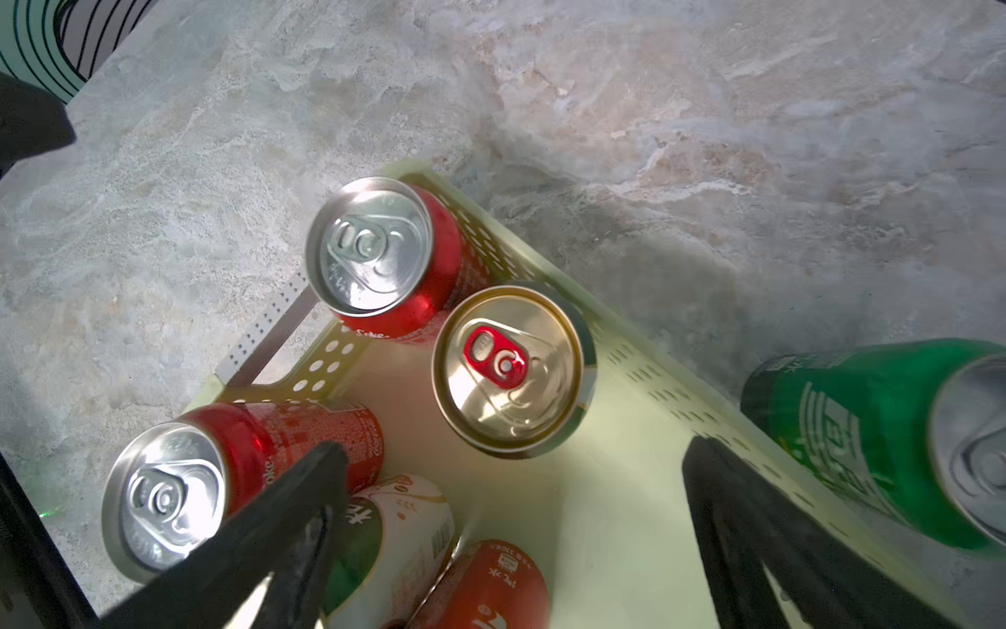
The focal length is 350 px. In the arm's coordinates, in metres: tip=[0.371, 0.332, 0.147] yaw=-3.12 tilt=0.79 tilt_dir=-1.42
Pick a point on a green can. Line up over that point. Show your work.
Green can: at (888, 418)
Spot straight below the gripper: (538, 469)
Offset right in the image ≈ 0.124 m
Offset up in the image ≈ 0.024 m
Image right, in the arm's axes = (cos(yaw), sin(yaw)) = (cos(-3.12), sin(-3.12)) = (-1.000, -0.022)
Image up, in the arm's axes = (-sin(yaw), cos(yaw)) = (0.022, -1.000)
Move = offset right × image right + offset up × image up = 0.124 × (-1.000, -0.022) + 0.024 × (0.022, -1.000) = (-0.123, -0.027) m
Target = tip + move = (0.371, 0.332) + (-0.123, -0.027) = (0.248, 0.305) m
Length of the move = √((-0.123)² + (-0.027)²) = 0.126 m
Lined up already (within 0.02 m)? 0.126 ≥ 0.02, so no
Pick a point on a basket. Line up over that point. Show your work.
Basket: at (588, 505)
Spot straight below the gripper: (538, 469)
Offset right in the image ≈ 0.030 m
Offset up in the image ≈ -0.018 m
Image right, in the arm's axes = (cos(yaw), sin(yaw)) = (cos(-3.12), sin(-3.12)) = (-1.000, -0.022)
Image up, in the arm's axes = (-sin(yaw), cos(yaw)) = (0.022, -1.000)
Move = offset right × image right + offset up × image up = 0.030 × (-1.000, -0.022) + (-0.018) × (0.022, -1.000) = (-0.030, 0.017) m
Target = tip + move = (0.371, 0.332) + (-0.030, 0.017) = (0.341, 0.349) m
Length of the move = √((-0.030)² + 0.017²) = 0.034 m
Lined up already (within 0.02 m)? 0.034 ≥ 0.02, so no
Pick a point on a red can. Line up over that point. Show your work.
Red can: at (396, 267)
Spot straight below the gripper: (538, 469)
Offset right in the image ≈ -0.048 m
Offset up in the image ≈ 0.076 m
Image right, in the arm's axes = (cos(yaw), sin(yaw)) = (cos(-3.12), sin(-3.12)) = (-1.000, -0.022)
Image up, in the arm's axes = (-sin(yaw), cos(yaw)) = (0.022, -1.000)
Move = offset right × image right + offset up × image up = -0.048 × (-1.000, -0.022) + 0.076 × (0.022, -1.000) = (0.050, -0.075) m
Target = tip + move = (0.371, 0.332) + (0.050, -0.075) = (0.421, 0.257) m
Length of the move = √(0.050² + (-0.075)²) = 0.090 m
Lined up already (within 0.02 m)? 0.090 ≥ 0.02, so no
